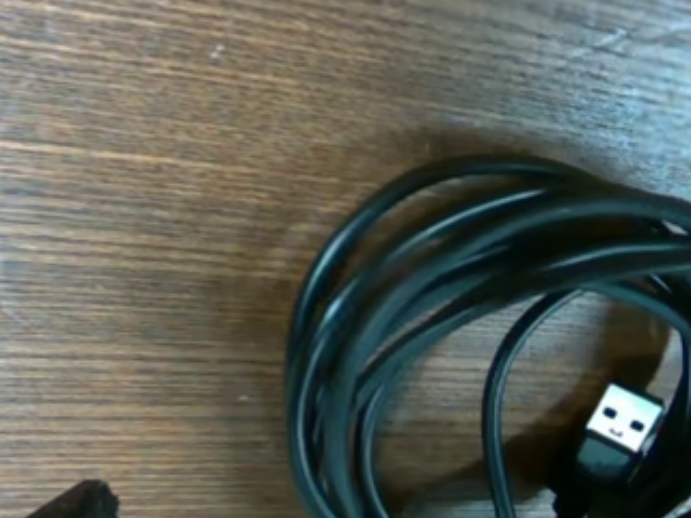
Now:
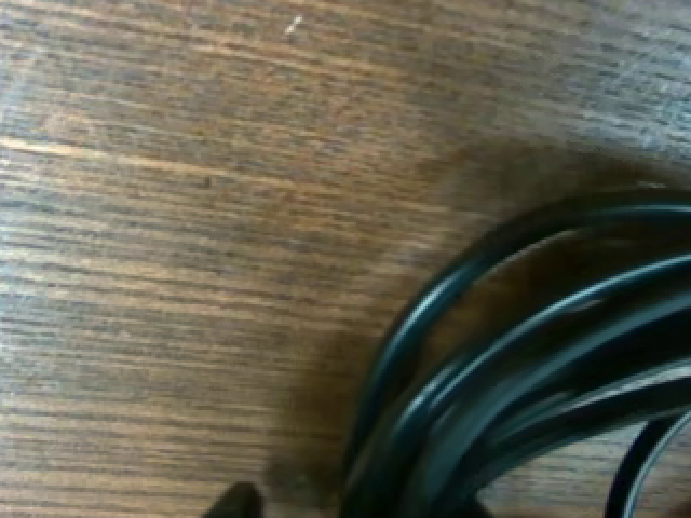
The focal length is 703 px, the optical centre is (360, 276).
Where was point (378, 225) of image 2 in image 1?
[288, 194]
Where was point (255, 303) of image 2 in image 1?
[199, 258]
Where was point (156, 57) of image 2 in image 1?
[117, 78]
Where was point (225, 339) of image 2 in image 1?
[178, 288]
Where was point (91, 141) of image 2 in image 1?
[72, 141]
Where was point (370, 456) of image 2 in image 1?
[293, 365]
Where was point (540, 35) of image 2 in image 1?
[394, 52]
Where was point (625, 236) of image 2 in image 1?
[470, 194]
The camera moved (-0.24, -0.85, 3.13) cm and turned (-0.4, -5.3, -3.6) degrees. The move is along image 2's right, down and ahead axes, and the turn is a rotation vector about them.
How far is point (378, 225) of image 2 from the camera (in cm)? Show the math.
Match in image 1: (288, 194)
Lens distortion: small
Without the rotation = (288, 194) rotated by (0.4, 5.3, 3.6) degrees = (359, 187)
Shift in y = 187 - 225 = -38 px
Pixels from centre = 187 - 276 = -89 px
Depth = (focal length * move down - pixels from centre * move ahead) / shift = (703 * (-0.85) - (-89) * 3.13) / (-38) = (-597.55 - (-278.57)) / (-38) = -318.98 / (-38) = 8.4 cm
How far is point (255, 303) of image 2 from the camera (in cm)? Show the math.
Match in image 1: (199, 258)
Lens distortion: small
Without the rotation = (199, 258) rotated by (0.4, 5.3, 3.6) degrees = (268, 246)
Shift in y = 246 - 303 = -57 px
Pixels from centre = 246 - 276 = -30 px
Depth = (focal length * move down - pixels from centre * move ahead) / shift = (703 * (-0.85) - (-30) * 3.13) / (-57) = (-597.55 - (-93.9)) / (-57) = -503.65 / (-57) = 8.8 cm
